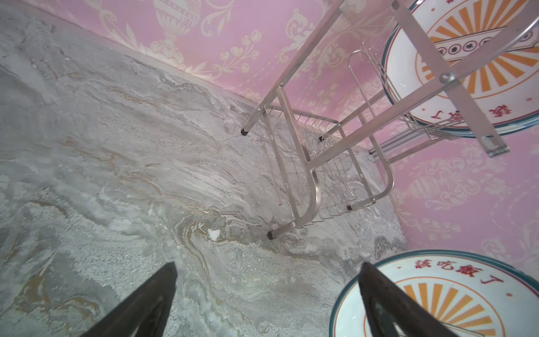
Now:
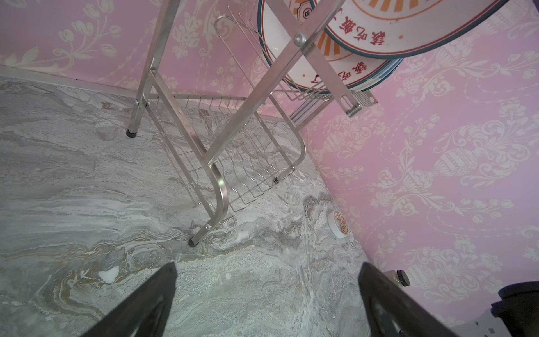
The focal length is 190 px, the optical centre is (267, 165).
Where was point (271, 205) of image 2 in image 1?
[341, 231]
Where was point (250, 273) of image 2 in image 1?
[311, 287]
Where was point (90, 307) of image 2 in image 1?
[199, 252]
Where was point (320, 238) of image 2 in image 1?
hidden
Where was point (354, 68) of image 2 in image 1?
[491, 110]
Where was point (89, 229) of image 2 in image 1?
[208, 195]
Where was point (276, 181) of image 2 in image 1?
[350, 209]
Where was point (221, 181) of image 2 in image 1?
[317, 188]
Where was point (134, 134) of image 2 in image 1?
[246, 133]
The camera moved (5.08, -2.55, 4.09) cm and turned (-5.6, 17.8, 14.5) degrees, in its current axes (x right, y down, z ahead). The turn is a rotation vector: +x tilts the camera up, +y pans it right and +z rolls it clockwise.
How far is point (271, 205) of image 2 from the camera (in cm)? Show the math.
Match in image 1: (341, 231)
Lens distortion: small
Without the rotation = (341, 231) rotated by (5.6, -17.8, -14.5) degrees = (288, 195)
Disparity in x = 288 - 271 = 17 px
Pixels from centre = 288 - 267 = 21 px
Depth = (focal length · move right - pixels from centre · move ahead) / disparity = (190 · 5.08 - 21 · 4.09) / 17 = (965.2 - 85.89) / 17 = 879.31 / 17 = 51.7 cm
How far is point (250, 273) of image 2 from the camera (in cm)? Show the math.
Match in image 1: (311, 287)
Lens distortion: small, but non-square pixels can throw off triangulation
Estimated depth ≈ 38.1 cm
